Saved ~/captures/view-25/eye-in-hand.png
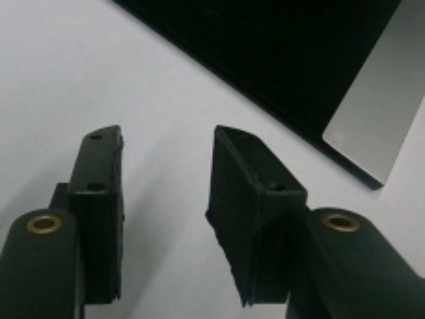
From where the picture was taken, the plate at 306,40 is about 7.5 in away.
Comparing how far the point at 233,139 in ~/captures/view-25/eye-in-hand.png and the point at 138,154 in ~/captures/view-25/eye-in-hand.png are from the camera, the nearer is the point at 233,139 in ~/captures/view-25/eye-in-hand.png.
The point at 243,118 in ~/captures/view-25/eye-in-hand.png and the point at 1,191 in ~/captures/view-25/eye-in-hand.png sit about 3.6 in from each other.
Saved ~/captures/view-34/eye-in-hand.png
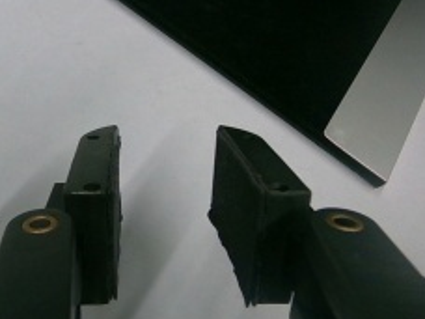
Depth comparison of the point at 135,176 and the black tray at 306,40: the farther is the black tray at 306,40.
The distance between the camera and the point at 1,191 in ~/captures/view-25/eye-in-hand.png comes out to 4.4 in.
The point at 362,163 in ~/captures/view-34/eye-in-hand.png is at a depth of 6.6 in.
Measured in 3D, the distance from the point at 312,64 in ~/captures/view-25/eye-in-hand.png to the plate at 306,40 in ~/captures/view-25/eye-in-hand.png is 0.5 in.
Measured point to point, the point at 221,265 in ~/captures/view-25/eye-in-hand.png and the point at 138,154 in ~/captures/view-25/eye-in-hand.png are 1.8 in apart.
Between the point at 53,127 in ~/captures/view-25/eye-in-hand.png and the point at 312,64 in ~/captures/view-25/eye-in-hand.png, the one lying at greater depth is the point at 312,64 in ~/captures/view-25/eye-in-hand.png.
